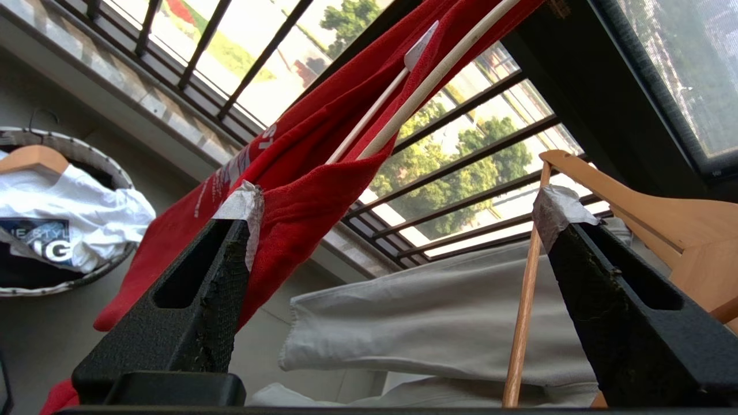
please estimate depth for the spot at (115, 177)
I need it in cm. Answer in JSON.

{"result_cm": 90.2}

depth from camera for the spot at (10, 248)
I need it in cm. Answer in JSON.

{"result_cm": 75.5}

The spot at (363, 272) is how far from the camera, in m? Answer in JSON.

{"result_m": 1.357}

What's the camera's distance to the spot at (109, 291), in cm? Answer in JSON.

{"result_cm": 103.4}

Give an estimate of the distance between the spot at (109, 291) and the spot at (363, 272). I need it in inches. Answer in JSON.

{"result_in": 30.7}

